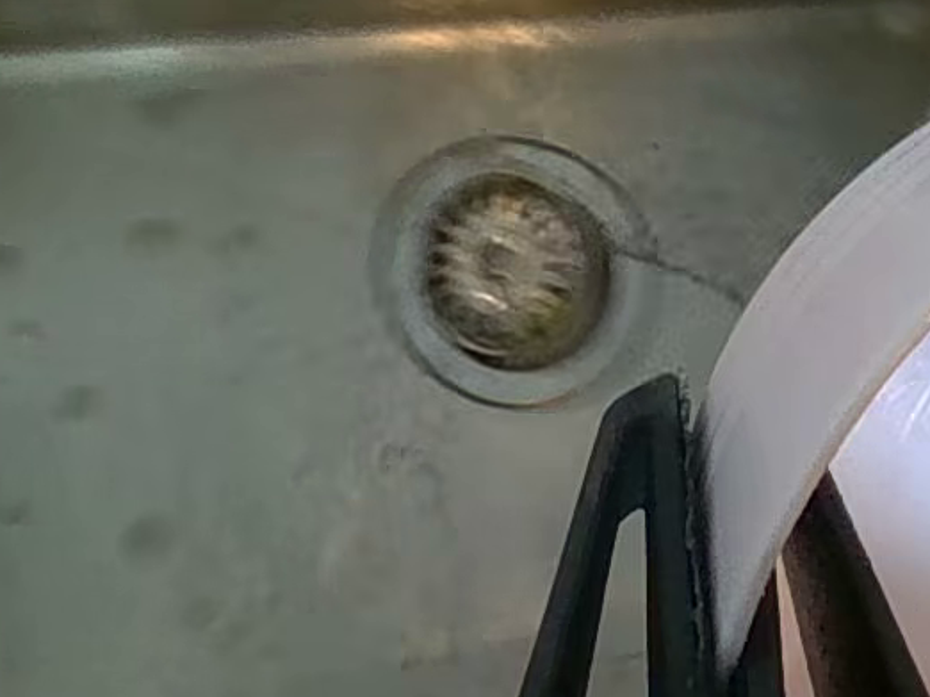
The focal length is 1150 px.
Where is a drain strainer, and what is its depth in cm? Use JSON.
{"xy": [512, 227], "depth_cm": 49.2}
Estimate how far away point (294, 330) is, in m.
0.468
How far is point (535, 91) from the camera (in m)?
0.496
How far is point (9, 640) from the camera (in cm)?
43.1
